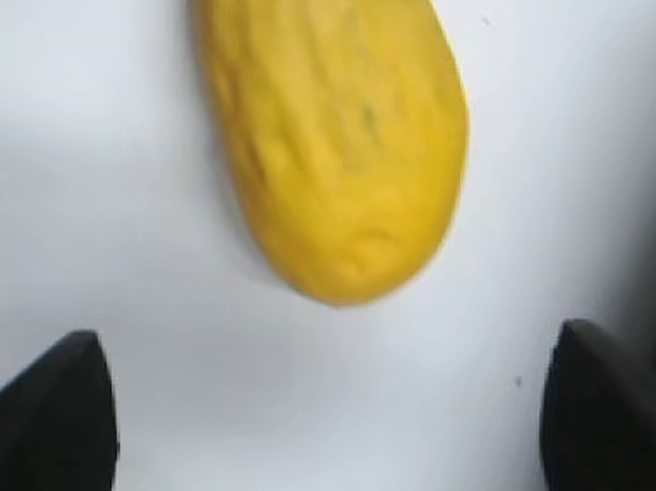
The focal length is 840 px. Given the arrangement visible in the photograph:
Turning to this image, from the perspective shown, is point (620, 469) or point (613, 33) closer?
point (620, 469)

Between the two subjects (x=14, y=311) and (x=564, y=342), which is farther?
(x=14, y=311)

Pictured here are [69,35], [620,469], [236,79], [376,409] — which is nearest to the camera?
[620,469]

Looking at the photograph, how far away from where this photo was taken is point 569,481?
11.4 cm

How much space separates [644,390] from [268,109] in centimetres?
10.6

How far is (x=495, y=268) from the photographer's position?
0.250 metres

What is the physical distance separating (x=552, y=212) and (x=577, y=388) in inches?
5.78

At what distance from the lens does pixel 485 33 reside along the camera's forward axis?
0.237 m

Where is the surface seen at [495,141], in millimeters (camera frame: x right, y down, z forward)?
(49, -30, 243)

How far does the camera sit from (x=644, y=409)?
0.310 feet

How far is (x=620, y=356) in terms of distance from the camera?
4.33 inches

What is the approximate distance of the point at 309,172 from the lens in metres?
0.178

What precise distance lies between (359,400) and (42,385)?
6.28 inches

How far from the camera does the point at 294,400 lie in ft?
0.812

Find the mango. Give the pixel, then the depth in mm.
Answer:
(325, 74), 178 mm

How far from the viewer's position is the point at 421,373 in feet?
0.827

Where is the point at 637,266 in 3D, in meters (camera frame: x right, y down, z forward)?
(0.094, 0.006, 0.256)

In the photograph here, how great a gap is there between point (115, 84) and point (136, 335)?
2.71 inches
